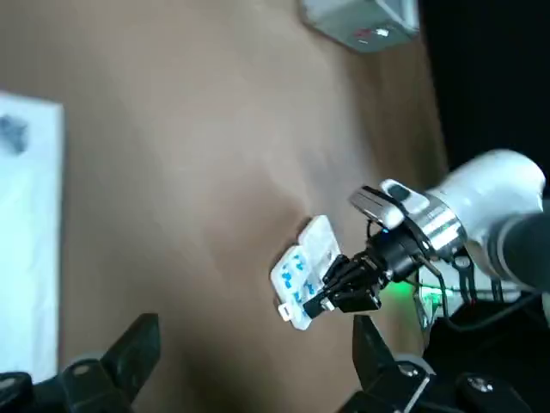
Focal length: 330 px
1. depth of the spot at pixel column 66, row 363
A: 12.5 cm
B: 6.2 cm
C: 3.1 cm
D: 25.2 cm
D
2. Give an estimate of the distance between the spot at pixel column 215, row 196 and the spot at pixel column 88, row 228.
A: 6.9 cm
B: 30.7 cm
C: 14.6 cm
D: 64.4 cm
C
3. Checking: how far is the spot at pixel column 456, row 49 from my camera right now?
A: 240.3 cm
B: 120.4 cm
B
4. Which has the larger depth value, the spot at pixel column 21, row 141 or the spot at pixel column 447, row 243?
A: the spot at pixel column 447, row 243
B: the spot at pixel column 21, row 141
A
